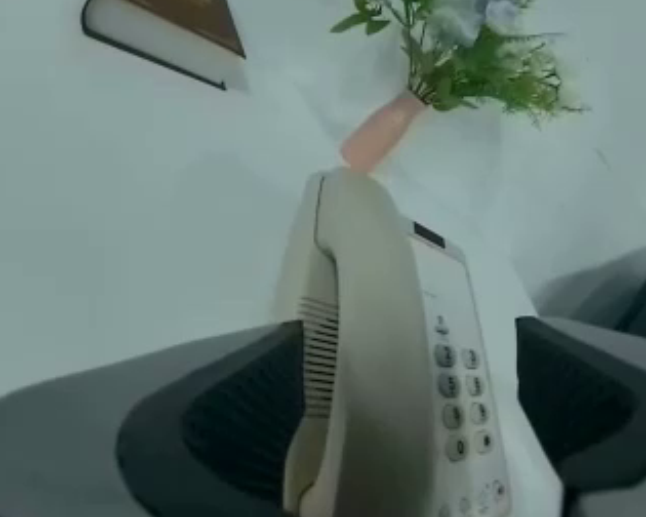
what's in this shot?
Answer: A corded-style desk phone sits between two gripper jaws on a white surface, with a pink vase of flowers and a book behind it.
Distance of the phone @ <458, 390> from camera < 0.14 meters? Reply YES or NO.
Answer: NO
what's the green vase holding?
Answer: The vase is pink; it holds flowers and greenery.
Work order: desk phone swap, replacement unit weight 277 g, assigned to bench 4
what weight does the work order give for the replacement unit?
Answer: 277 g
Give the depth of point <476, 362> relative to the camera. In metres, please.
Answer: Approximately 0.209 meters.
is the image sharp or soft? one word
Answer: Soft
